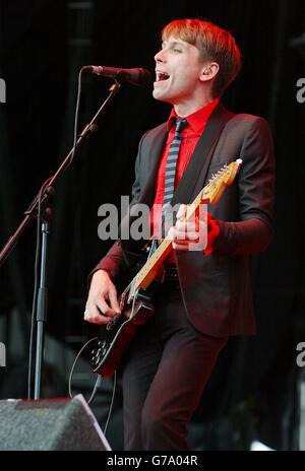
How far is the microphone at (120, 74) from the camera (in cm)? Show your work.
Edge pixels: (83, 70), (149, 73)
Actual size across the line of sight: about 23.1 cm
Size in pixels = sqrt((149 - 83)^2 + (73 - 70)^2) = 66 px
Focal length: about 1700 px
Distance = focal length * actual size / size in pixels = 1700 * 23.1 / 66 = 595.0 cm
